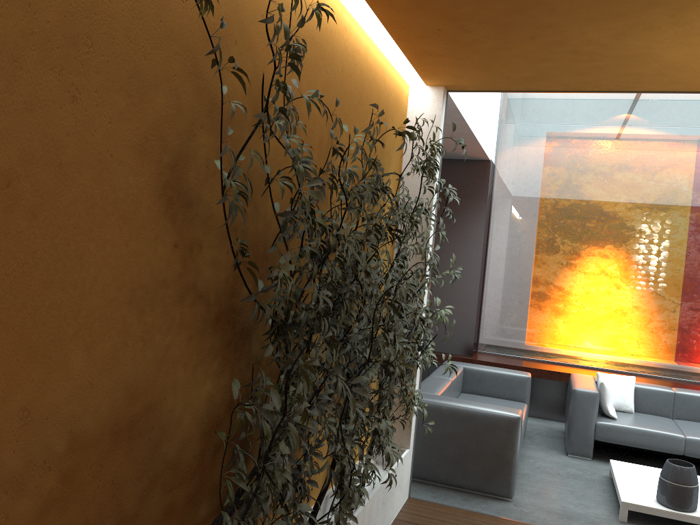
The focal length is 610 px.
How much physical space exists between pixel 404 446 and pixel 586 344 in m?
3.94

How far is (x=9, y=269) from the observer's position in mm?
1311

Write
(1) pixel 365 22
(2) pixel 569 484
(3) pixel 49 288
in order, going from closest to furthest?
(3) pixel 49 288 → (2) pixel 569 484 → (1) pixel 365 22

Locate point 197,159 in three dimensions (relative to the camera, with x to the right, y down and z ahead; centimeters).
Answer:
(-49, -33, 194)

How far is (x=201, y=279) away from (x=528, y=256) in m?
6.22

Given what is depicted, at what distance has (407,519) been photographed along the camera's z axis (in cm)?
408

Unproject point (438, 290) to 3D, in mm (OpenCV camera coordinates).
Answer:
(1094, 342, 7495)

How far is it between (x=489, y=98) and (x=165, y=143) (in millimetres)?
5492

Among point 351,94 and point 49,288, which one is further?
point 351,94

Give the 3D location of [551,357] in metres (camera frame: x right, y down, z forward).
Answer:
(2.50, 1.18, 7.53)

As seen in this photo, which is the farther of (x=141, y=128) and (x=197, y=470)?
(x=197, y=470)

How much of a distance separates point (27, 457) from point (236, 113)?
1.27 m

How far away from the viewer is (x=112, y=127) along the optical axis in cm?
157

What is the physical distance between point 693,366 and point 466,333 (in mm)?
2606

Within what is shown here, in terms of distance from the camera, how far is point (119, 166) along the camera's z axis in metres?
1.60

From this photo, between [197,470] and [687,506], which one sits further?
[687,506]

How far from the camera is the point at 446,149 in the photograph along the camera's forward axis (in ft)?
22.4

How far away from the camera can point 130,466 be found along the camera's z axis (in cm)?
177

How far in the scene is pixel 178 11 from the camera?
70.0 inches

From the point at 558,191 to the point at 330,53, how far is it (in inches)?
210

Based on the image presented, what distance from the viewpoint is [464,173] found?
291 inches

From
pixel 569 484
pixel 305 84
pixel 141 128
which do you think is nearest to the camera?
pixel 141 128

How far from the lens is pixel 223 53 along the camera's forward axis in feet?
6.64
